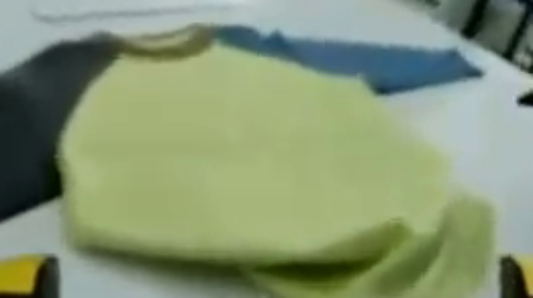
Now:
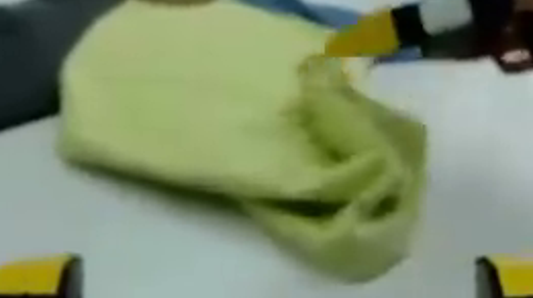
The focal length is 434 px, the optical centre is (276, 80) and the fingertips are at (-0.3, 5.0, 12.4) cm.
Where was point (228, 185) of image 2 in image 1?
[238, 253]
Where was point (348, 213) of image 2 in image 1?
[363, 281]
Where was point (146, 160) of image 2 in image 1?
[153, 237]
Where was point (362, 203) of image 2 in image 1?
[380, 272]
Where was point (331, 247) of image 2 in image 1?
out of view
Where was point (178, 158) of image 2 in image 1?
[185, 230]
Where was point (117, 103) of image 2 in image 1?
[118, 175]
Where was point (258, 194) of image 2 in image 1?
[268, 261]
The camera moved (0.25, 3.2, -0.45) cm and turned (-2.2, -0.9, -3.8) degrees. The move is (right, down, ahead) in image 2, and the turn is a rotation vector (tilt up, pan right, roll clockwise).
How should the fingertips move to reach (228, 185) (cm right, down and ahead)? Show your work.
Match in image 1: (238, 253)
Lens distortion: too large to triangulate
Depth by eye: about 22.5 cm
Right of the camera: about -2.5 cm
Down from the camera: about 5.6 cm
From the fingertips = (right, down, depth) - fingertips = (-2.5, 5.6, 22.5) - (-0.3, 5.0, 12.4) = (-2.2, 0.6, 10.1) cm
Is that point where the fingertips would close? no
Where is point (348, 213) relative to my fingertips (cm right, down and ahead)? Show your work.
Match in image 1: (363, 281)
Lens distortion: too large to triangulate
Depth by eye: about 21.7 cm
Right of the camera: about 3.8 cm
Down from the camera: about 6.9 cm
From the fingertips = (right, down, depth) - fingertips = (3.8, 6.9, 21.7) - (-0.3, 5.0, 12.4) = (4.1, 1.9, 9.3) cm
Is that point where the fingertips would close? no
